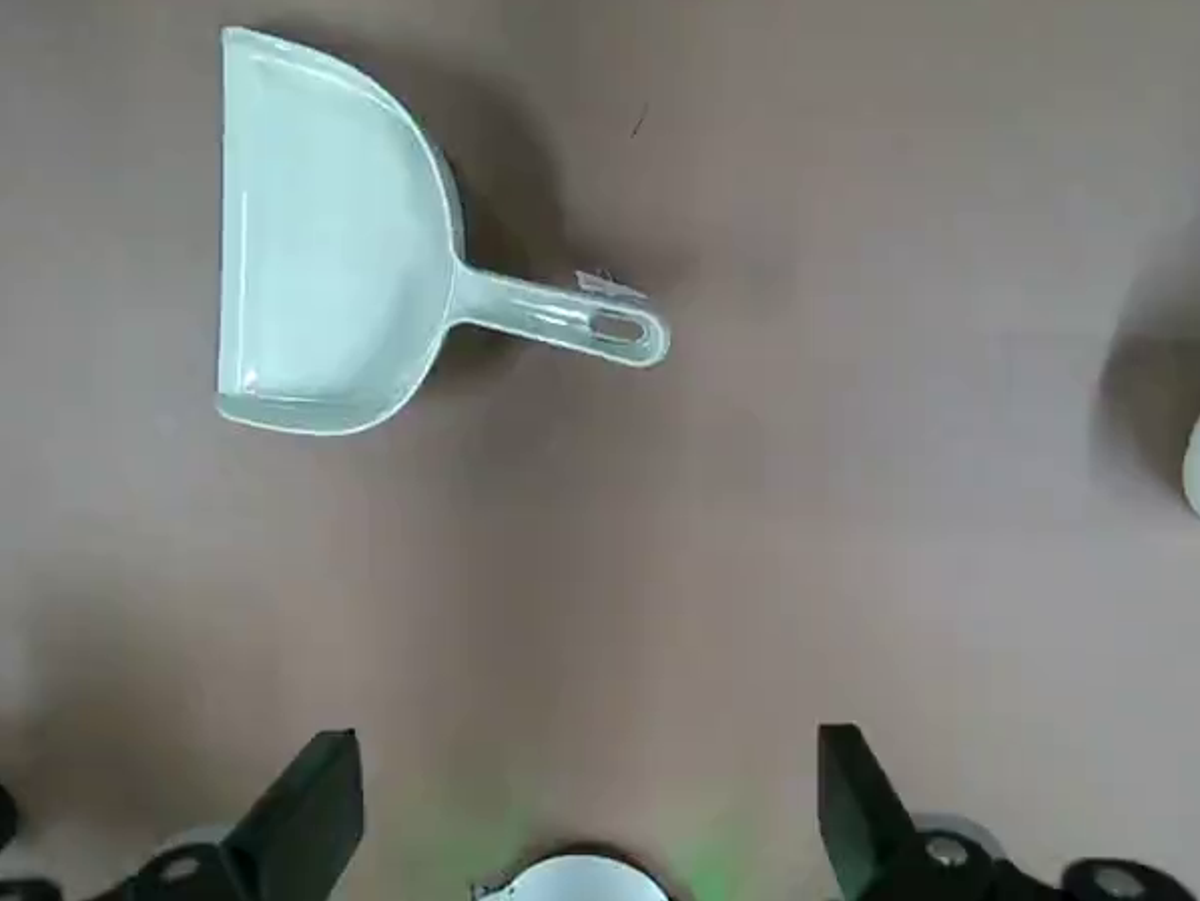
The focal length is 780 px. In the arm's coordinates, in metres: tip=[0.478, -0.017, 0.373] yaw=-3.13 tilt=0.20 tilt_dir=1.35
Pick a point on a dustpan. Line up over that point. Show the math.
Dustpan: pixel (348, 279)
Spot straight below the gripper: (652, 370)
Offset right in the picture: about -0.195 m
Offset up in the picture: about 0.059 m
Picture right, in the arm's axes = (cos(yaw), sin(yaw)) = (cos(-3.13), sin(-3.13)) = (-1.000, -0.012)
Picture up, in the arm's axes = (-sin(yaw), cos(yaw)) = (0.012, -1.000)
Move = offset right * picture right + offset up * picture up = -0.195 * (-1.000, -0.012) + 0.059 * (0.012, -1.000) = (0.196, -0.057) m
Target = tip + move = (0.478, -0.017) + (0.196, -0.057) = (0.674, -0.074) m
Distance to move = sqrt(0.196^2 + (-0.057)^2) = 0.204 m
Lined up to begin with (within 0.02 m)? 0.204 >= 0.02, so no
